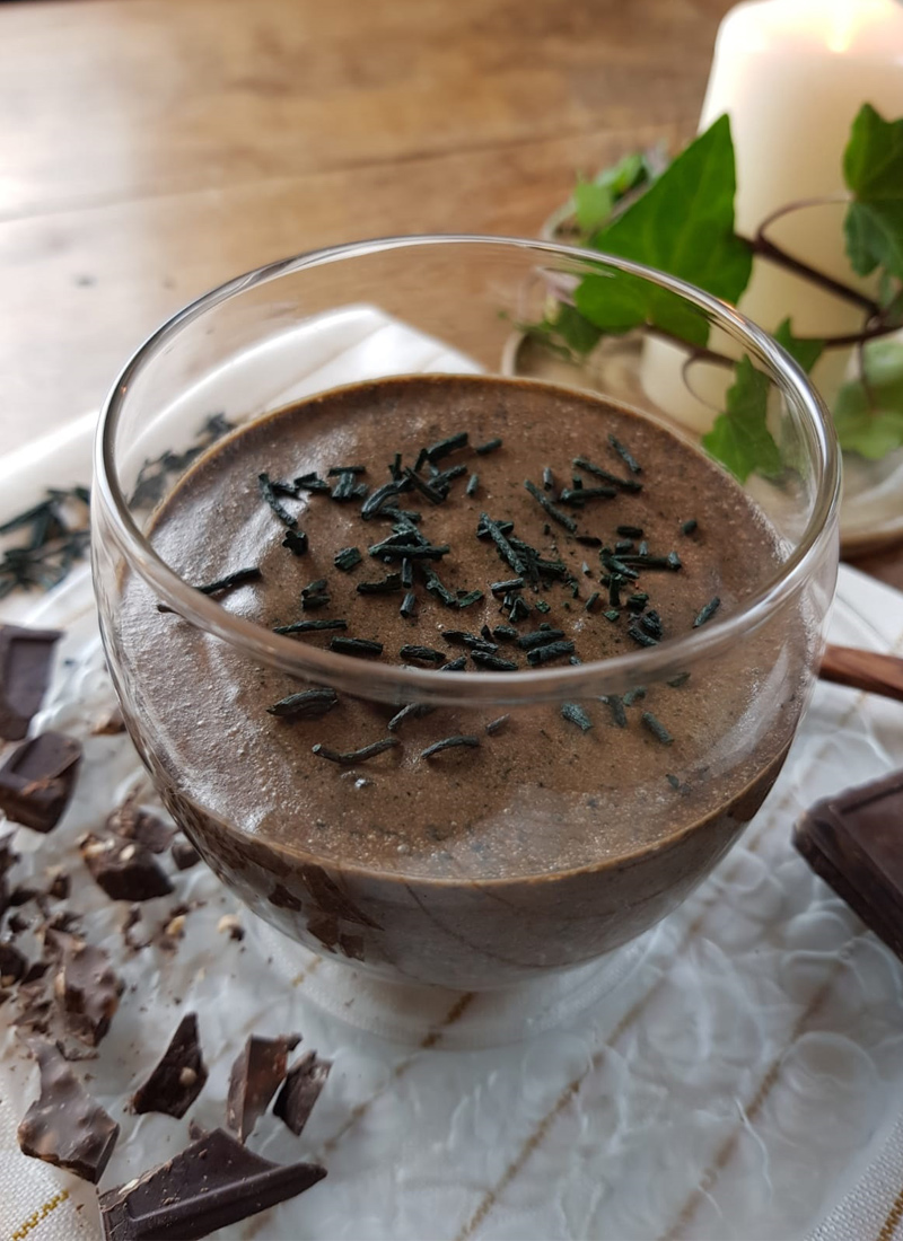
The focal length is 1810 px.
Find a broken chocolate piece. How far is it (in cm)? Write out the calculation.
Pixel: (66, 1120)
Edge pixels: (35, 1043), (95, 1184)
Apparent span = sqrt((95 - 35)^2 + (1184 - 1043)^2) = 153 px
True span: about 1.9 cm
Distance = focal length * true span / apparent span = 1810 * 1.9 / 153 = 22.5 cm
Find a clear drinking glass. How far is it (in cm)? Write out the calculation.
Pixel: (540, 808)
Edge pixels: (210, 293), (639, 932)
Apparent span = sqrt((639 - 210)^2 + (932 - 293)^2) = 770 px
True span: about 9.2 cm
Distance = focal length * true span / apparent span = 1810 * 9.2 / 770 = 21.6 cm
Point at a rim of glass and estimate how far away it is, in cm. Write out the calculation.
Pixel: (472, 680)
Edge pixels: (106, 512), (832, 512)
Apparent span = 832 - 106 = 726 px
True span: about 8.1 cm
Distance = focal length * true span / apparent span = 1810 * 8.1 / 726 = 20.2 cm
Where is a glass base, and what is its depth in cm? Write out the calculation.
Pixel: (443, 1004)
Edge pixels: (274, 970), (610, 993)
Apparent span = sqrt((610 - 274)^2 + (993 - 970)^2) = 337 px
True span: about 4.6 cm
Distance = focal length * true span / apparent span = 1810 * 4.6 / 337 = 24.7 cm
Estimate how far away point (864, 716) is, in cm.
28.6
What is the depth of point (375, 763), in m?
0.212
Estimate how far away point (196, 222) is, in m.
0.418
